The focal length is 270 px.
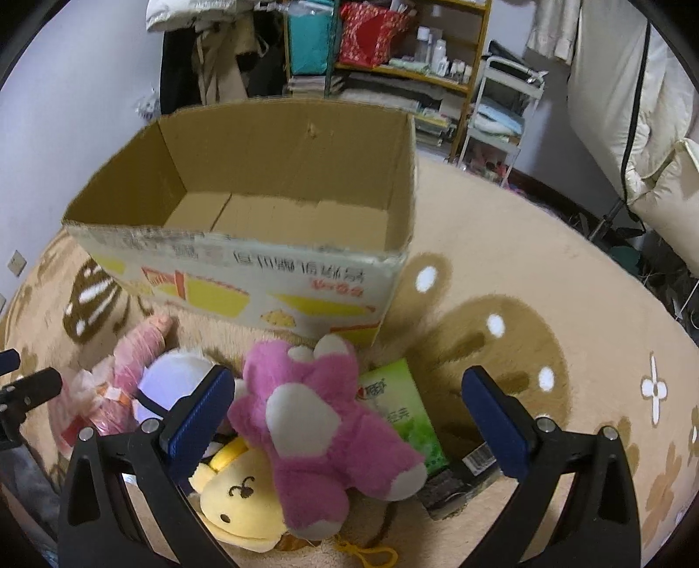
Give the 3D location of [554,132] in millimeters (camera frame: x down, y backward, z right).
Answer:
(-663, -736, 869)

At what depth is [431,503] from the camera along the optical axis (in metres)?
0.103

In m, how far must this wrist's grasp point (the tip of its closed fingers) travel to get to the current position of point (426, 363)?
0.081

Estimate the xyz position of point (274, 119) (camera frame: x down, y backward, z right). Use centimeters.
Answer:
(-14.0, -18.3, -6.1)

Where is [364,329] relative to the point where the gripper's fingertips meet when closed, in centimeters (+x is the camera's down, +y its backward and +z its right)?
(-1.3, -2.8, 0.8)

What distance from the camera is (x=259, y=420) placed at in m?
0.115

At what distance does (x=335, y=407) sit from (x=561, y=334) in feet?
0.746

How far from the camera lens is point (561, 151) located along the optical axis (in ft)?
2.556

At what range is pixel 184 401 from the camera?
0.239ft

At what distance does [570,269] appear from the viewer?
0.245 metres

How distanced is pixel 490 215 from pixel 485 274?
0.097m

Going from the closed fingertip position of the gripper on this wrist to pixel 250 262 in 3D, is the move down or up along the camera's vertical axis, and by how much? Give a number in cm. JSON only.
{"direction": "up", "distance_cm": 4.8}

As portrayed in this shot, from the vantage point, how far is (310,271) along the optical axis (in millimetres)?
107

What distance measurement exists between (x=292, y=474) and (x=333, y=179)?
0.738 feet

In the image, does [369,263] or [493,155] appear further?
[493,155]

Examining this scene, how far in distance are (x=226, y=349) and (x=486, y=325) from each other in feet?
0.685

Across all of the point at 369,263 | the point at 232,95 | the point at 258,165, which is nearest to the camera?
the point at 369,263

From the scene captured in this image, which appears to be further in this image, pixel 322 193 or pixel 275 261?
pixel 322 193

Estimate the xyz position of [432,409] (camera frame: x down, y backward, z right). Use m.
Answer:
(0.083, -0.168, 0.059)

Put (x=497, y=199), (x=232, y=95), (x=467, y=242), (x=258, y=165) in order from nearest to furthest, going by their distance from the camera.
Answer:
(x=258, y=165) < (x=467, y=242) < (x=497, y=199) < (x=232, y=95)

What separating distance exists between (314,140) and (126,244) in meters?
0.162

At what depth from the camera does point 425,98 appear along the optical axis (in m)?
0.772

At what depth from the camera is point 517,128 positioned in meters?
0.653

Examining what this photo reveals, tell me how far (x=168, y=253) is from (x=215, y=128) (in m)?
0.152

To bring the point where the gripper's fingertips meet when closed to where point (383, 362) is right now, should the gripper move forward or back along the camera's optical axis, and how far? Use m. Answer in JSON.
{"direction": "forward", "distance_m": 0.056}

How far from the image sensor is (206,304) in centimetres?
17.0

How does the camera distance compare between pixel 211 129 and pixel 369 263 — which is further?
pixel 211 129
